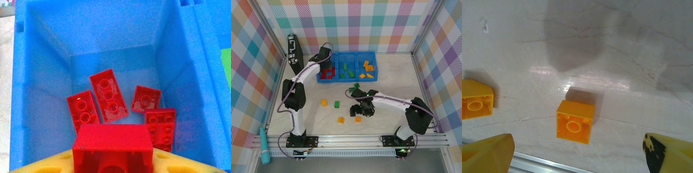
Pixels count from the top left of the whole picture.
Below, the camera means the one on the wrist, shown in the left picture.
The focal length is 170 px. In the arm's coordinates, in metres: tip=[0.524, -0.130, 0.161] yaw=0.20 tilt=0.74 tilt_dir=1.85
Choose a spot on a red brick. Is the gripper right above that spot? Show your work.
Red brick: pixel (112, 149)
Spot straight below the gripper: (113, 157)
Gap right in the image ≈ 0.002 m
Gap up in the image ≈ 0.005 m
Image right, in the arm's axes = (cos(yaw), sin(yaw)) = (cos(0.20), sin(0.20)) = (0.980, 0.199)
Image up, in the arm's axes = (-sin(yaw), cos(yaw)) = (-0.199, 0.980)
Move = gap right * image right + gap up * image up = 0.002 * (0.980, 0.199) + 0.005 * (-0.199, 0.980) = (0.001, 0.005) m
New position = tip + move = (0.524, -0.130) + (0.001, 0.005) = (0.525, -0.125) m
Length of the move = sqrt(0.001^2 + 0.005^2) = 0.005 m
Lined up (within 0.02 m)? 0.005 < 0.02, so yes
